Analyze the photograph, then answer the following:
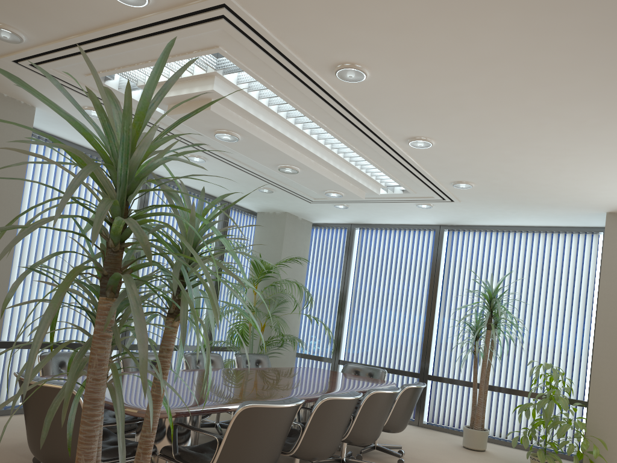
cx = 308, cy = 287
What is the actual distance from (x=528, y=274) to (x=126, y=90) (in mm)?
7255

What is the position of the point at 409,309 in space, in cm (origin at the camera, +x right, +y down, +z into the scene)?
(157, 33, 826)

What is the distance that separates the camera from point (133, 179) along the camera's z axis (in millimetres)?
1294

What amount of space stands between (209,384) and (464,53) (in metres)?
2.52

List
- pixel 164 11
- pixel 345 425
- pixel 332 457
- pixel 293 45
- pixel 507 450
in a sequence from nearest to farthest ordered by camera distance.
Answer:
1. pixel 164 11
2. pixel 293 45
3. pixel 345 425
4. pixel 332 457
5. pixel 507 450

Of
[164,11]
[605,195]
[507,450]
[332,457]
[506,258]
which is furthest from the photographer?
[506,258]

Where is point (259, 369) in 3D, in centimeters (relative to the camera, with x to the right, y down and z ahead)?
(-57, 94, 613)

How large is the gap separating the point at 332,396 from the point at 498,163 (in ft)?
8.79

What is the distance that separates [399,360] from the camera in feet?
27.3

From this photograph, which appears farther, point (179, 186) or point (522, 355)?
point (522, 355)

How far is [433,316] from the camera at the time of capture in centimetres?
796

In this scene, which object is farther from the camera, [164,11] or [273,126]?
[273,126]

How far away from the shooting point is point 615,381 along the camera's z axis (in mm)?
5925

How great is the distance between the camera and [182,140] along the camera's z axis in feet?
17.5

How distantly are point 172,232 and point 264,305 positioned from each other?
1.92 metres

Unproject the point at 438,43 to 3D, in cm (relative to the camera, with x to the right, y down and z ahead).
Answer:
(73, -138, 300)

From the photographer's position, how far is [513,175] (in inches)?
206

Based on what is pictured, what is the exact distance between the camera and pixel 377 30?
294 centimetres

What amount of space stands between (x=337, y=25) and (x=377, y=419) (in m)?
3.27

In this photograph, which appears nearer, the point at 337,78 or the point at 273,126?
the point at 337,78

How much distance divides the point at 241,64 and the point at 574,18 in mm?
1989

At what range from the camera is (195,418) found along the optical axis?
4112 millimetres

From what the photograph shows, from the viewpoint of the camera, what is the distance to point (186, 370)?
5.23 meters
